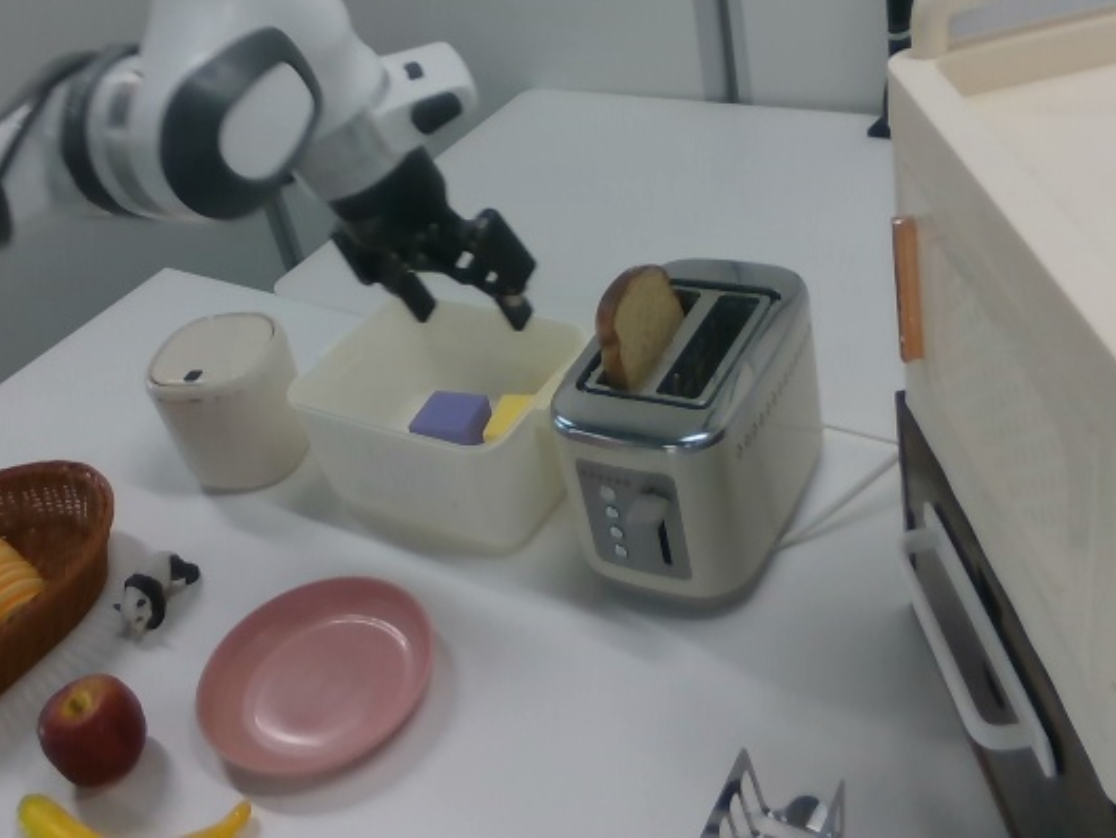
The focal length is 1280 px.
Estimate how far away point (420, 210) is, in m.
0.84
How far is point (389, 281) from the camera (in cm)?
93.8
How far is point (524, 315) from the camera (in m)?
0.90
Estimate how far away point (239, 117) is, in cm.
68.9
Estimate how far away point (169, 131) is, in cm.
68.0
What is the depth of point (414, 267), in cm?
90.7
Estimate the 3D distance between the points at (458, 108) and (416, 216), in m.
0.08
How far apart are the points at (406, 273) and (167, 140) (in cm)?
29.8
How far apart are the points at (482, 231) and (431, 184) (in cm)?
4.5
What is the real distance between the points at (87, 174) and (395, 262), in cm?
23.6
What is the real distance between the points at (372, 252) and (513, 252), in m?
0.14
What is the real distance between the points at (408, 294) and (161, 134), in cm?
30.6
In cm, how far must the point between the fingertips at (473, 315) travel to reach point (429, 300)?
4.4
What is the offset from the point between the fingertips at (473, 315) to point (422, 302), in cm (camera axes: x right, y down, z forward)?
-3.8, -1.0, 1.9
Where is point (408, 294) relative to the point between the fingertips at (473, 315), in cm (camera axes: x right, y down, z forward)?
-4.9, -1.6, 0.5
